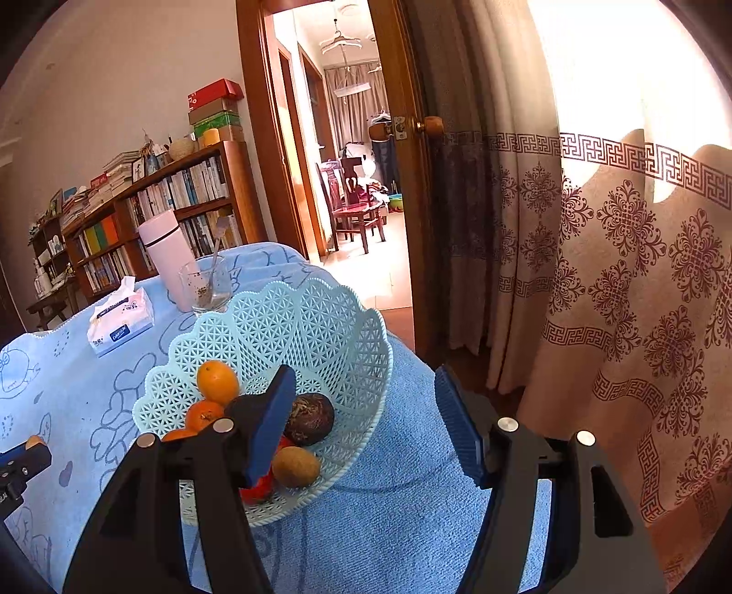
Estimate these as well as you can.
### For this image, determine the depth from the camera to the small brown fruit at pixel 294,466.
The depth is 127 mm.

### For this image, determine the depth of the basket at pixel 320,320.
The depth is 241 mm.

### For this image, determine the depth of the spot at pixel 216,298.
The depth is 354 mm.

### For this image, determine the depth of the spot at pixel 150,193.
The depth is 1109 mm.

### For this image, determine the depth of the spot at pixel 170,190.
The depth is 1110 mm.

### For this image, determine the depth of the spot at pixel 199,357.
The depth is 234 mm.

